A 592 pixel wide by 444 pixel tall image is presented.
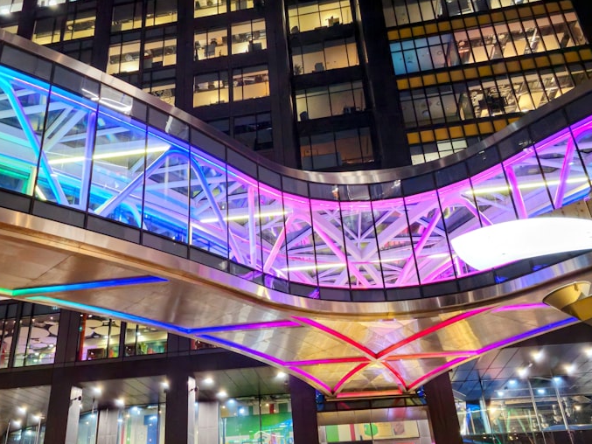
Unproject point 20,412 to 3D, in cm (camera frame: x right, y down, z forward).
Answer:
(-2165, 1504, 3998)

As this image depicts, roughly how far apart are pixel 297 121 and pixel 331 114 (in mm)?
2806

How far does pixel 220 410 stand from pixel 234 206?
18.3 m

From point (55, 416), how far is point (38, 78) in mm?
24752

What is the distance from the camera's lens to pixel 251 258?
68.5 ft

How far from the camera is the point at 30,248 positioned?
1331cm

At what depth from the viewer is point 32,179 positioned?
13964 millimetres

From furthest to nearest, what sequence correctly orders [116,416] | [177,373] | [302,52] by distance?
[302,52], [116,416], [177,373]

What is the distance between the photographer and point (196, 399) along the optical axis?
33907mm

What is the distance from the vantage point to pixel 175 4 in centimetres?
4562

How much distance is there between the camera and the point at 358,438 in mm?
32479

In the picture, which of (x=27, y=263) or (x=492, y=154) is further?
(x=492, y=154)

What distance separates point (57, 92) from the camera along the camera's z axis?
51.4 ft

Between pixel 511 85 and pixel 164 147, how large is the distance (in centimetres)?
3502

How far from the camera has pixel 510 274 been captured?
20.2 metres

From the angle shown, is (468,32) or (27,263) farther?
(468,32)

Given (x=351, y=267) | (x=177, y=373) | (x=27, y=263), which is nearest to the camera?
(x=27, y=263)

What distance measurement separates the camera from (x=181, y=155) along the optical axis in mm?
19078

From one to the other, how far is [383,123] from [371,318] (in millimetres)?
23508

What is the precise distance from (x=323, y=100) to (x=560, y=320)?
2707 cm

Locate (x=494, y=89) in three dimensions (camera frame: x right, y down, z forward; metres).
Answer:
(15.81, -10.63, 44.74)

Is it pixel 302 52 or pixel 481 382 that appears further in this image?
pixel 302 52

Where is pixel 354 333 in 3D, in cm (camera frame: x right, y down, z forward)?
(242, 470, 2277)
